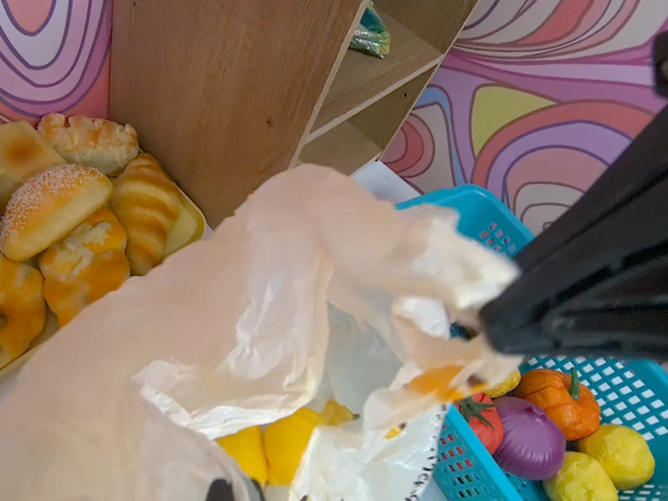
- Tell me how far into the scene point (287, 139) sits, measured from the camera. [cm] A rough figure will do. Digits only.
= 40
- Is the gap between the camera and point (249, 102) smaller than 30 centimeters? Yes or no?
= No.
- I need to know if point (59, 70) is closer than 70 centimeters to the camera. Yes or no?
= Yes.
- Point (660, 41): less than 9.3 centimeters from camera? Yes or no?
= No.
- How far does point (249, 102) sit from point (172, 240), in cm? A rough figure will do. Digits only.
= 17
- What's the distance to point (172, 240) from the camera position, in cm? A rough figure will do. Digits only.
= 48
